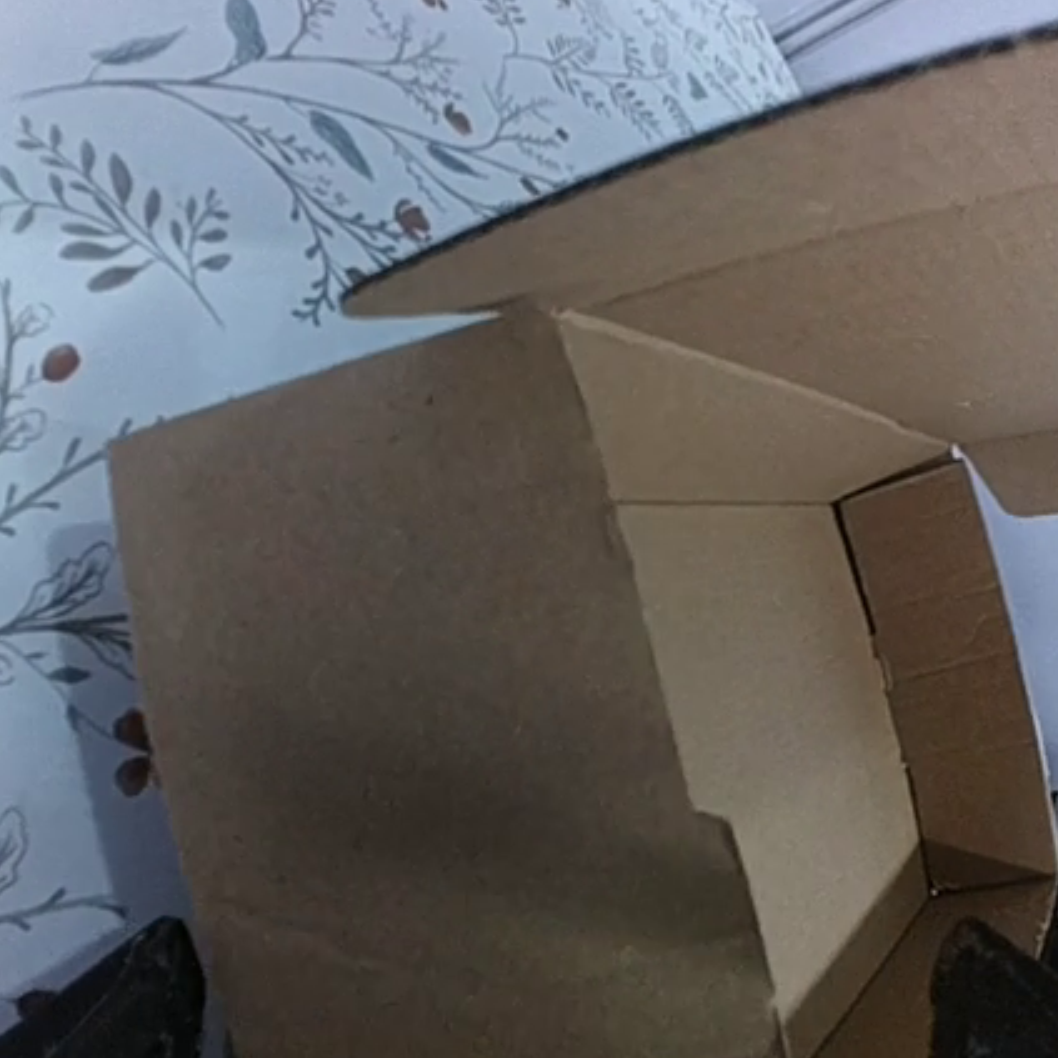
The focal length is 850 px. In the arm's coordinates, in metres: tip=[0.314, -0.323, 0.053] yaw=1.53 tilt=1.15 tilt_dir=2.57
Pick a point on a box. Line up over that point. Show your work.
Box: pixel (599, 761)
Going straight down, the gripper lands at: (567, 984)
Gap right in the image ≈ -0.017 m (as if seen from straight overhead; perspective puts the point's pixel right of the landing spot)
Gap up in the image ≈ 0.022 m
Image right, in the arm's axes = (cos(yaw), sin(yaw)) = (cos(1.53), sin(1.53)) = (0.041, 0.999)
Image up, in the arm's axes = (-sin(yaw), cos(yaw)) = (-0.999, 0.041)
Move = gap right × image right + gap up × image up = -0.017 × (0.041, 0.999) + 0.022 × (-0.999, 0.041) = (-0.023, -0.016) m
Goal = tip + move = (0.314, -0.323) + (-0.023, -0.016) = (0.291, -0.339) m
Length of the move = √((-0.023)² + (-0.016)²) = 0.028 m
Lined up to begin with (within 0.02 m)? 0.028 ≥ 0.02, so no
